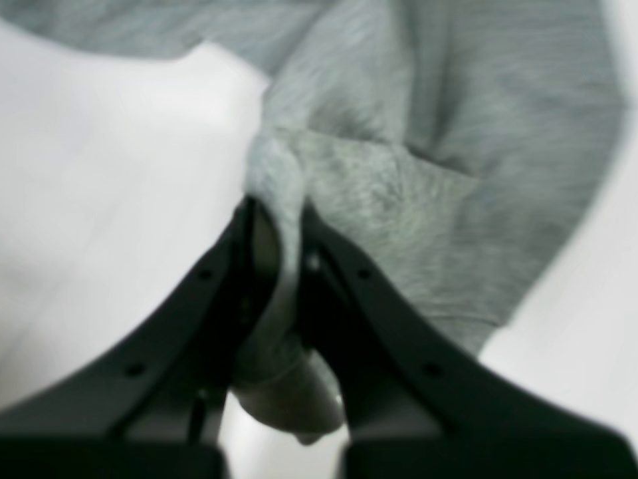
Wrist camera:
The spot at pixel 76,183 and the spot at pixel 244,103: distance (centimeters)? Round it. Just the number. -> 12
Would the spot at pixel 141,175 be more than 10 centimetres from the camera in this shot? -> yep
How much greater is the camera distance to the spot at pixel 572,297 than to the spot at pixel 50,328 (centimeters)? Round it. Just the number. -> 3
